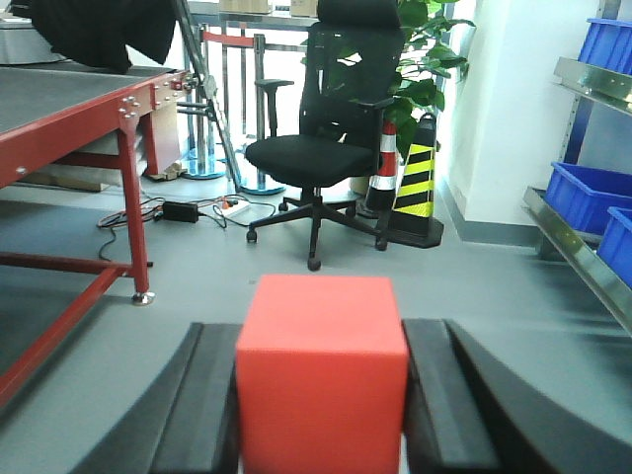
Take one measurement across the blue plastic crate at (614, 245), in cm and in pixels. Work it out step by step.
Real size ≈ 19.3 cm
Opposite edges: (614, 207), (614, 271)
Size in the image = 271 - 207 = 64 px
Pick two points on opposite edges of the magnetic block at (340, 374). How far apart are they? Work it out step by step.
Real size ≈ 3.1 cm
Opposite edges: (236, 374), (406, 374)
Size in the image = 406 - 236 = 170 px
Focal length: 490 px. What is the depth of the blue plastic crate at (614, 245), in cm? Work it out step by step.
Depth = focal length · real size / size in the image = 490 · 19.3 / 64 = 147.8 cm
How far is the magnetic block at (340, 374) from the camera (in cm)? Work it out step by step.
Depth = focal length · real size / size in the image = 490 · 3.1 / 170 = 8.9 cm
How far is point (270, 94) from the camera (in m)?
2.24
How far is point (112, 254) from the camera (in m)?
2.18
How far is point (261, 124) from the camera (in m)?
2.79
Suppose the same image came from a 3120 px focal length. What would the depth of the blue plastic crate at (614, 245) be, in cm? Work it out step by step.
Depth = focal length · real size / size in the image = 3120 · 19.3 / 64 = 940.9 cm
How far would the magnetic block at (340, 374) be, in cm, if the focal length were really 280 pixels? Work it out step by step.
Depth = focal length · real size / size in the image = 280 · 3.1 / 170 = 5.1 cm
